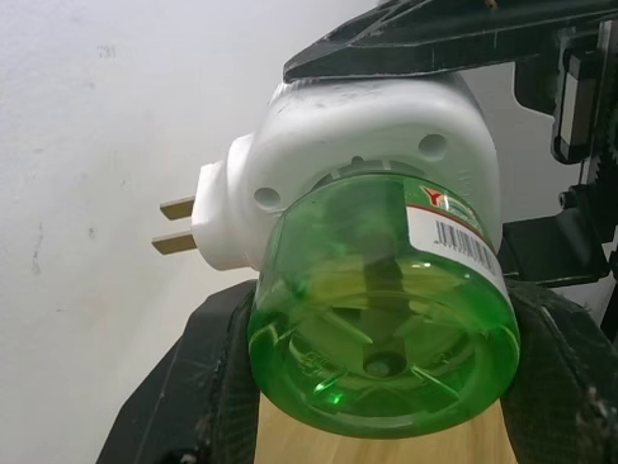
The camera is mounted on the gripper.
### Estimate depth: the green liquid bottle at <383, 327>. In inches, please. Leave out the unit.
3

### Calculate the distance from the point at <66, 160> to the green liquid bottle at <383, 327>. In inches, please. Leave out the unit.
7

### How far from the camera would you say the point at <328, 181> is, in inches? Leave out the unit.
3

